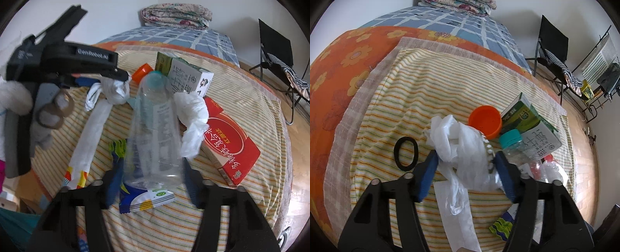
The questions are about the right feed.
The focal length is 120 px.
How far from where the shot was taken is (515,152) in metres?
0.175

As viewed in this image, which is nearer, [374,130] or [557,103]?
[374,130]

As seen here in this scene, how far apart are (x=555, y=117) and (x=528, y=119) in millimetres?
253

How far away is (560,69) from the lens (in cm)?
58.9

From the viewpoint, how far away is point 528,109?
141 mm

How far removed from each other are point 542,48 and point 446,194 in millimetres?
1289

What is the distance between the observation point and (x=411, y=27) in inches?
11.77

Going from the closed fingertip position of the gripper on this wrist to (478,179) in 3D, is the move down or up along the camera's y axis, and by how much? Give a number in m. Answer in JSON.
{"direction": "down", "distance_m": 0.020}

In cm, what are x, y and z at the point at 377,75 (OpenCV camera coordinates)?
(-16.2, -8.5, 16.3)

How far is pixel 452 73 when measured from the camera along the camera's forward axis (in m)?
0.214

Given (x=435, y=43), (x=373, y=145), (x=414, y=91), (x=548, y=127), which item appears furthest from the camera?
(x=435, y=43)

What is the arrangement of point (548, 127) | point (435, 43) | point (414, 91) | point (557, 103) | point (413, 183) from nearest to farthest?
point (413, 183) → point (548, 127) → point (414, 91) → point (435, 43) → point (557, 103)

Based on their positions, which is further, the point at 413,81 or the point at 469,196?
the point at 413,81

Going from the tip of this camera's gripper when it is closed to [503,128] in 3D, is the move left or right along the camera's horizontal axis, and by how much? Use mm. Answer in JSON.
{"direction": "right", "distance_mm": 58}

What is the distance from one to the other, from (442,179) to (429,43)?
288mm

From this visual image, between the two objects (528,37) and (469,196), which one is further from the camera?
(528,37)

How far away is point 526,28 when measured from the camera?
3.323 ft

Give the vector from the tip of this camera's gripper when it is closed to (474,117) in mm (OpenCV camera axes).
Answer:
(13, -41, 34)

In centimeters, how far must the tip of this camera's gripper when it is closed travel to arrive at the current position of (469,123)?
4.7

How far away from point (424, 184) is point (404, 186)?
1.5 cm

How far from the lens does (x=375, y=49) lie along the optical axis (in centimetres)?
20.3

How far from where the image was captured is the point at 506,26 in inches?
42.33

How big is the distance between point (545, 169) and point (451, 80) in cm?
21.2

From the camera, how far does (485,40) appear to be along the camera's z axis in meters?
0.461

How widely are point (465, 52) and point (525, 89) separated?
0.185 metres

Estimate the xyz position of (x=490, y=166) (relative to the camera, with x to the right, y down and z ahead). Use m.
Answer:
(0.023, 0.041, 0.104)

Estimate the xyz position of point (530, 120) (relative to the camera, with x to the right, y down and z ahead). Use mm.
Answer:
(89, -2, 147)
